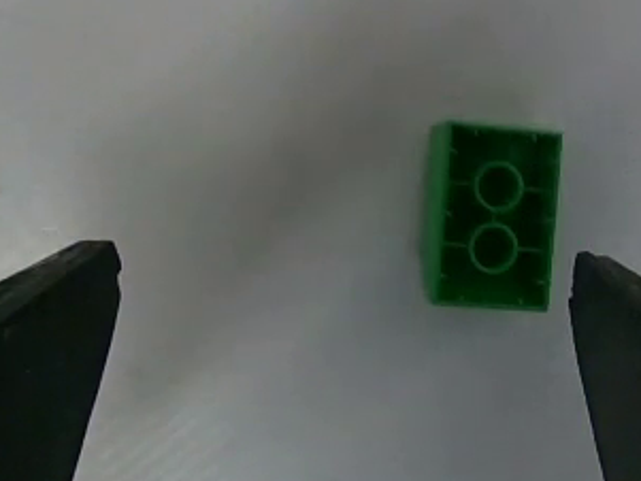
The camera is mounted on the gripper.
(1) what is distance of the green lego to the camera
If it isn't there, say 'absent'.
Solution: around 21.2 cm
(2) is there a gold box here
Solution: no
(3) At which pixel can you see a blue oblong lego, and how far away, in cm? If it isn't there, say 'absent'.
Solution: absent
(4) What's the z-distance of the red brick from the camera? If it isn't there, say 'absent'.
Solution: absent
(5) What's the camera depth reading for the spot at (501, 96)?
Solution: around 23.2 cm
(6) Let me know the depth of the spot at (567, 45).
Solution: around 23.3 cm
